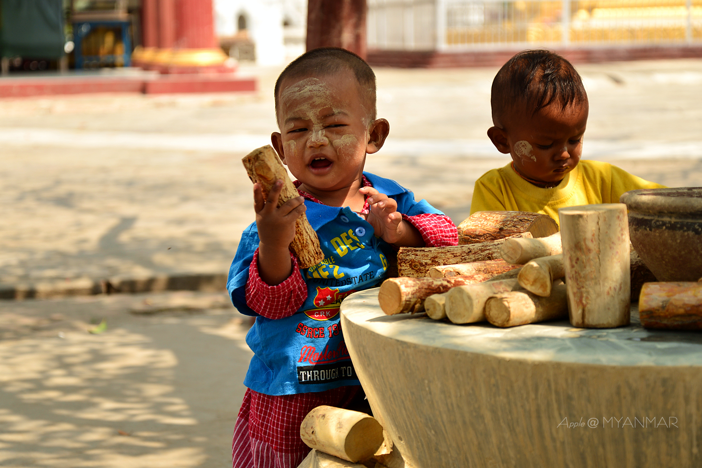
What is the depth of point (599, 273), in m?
2.216
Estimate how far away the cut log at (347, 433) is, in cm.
237.0
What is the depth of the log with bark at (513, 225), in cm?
251.0
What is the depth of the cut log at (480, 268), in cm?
236.9
